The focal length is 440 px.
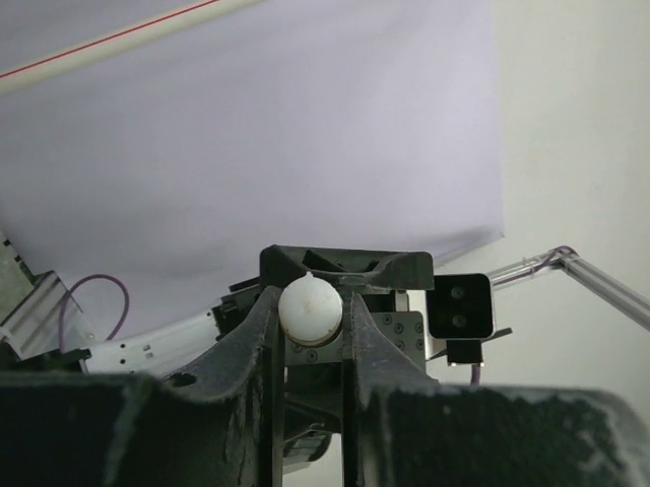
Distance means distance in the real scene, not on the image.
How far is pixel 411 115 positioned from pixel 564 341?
0.902 meters

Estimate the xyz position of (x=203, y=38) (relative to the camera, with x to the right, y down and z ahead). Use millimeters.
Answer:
(-184, -313, 670)

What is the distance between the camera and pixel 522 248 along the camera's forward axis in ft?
3.400

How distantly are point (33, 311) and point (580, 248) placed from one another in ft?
3.839

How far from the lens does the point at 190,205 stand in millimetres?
776

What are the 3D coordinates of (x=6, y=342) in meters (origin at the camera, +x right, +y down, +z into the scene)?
(-0.439, 0.137, 0.610)

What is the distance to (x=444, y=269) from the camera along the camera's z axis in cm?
98.7

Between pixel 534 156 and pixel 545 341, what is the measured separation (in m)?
0.612

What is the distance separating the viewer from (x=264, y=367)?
0.082 m

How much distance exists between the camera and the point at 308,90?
74.1cm

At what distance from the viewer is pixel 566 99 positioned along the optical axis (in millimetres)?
892

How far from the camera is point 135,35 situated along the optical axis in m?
0.493

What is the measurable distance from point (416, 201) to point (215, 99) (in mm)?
429

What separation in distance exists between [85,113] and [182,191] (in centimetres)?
18.4

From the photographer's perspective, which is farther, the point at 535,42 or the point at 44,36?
the point at 535,42

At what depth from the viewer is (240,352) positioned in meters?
0.091

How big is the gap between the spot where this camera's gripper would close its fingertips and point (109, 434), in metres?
0.118

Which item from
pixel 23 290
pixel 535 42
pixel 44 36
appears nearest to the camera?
pixel 44 36

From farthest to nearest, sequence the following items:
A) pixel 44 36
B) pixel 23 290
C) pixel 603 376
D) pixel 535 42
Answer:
pixel 603 376, pixel 535 42, pixel 23 290, pixel 44 36

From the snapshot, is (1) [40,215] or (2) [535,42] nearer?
(1) [40,215]

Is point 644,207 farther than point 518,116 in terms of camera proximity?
Yes

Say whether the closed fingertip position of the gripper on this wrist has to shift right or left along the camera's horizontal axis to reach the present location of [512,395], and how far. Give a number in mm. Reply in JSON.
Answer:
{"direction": "right", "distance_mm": 16}

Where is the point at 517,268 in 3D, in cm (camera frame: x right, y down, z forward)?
(39.6, 5.1, 88.8)

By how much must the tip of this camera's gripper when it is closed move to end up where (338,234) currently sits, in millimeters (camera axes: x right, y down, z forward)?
(30, -36, 726)

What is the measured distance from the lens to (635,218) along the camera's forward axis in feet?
3.538

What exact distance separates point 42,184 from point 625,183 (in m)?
1.216

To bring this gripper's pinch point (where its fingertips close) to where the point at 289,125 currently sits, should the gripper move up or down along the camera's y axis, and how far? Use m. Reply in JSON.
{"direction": "up", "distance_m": 0.222}
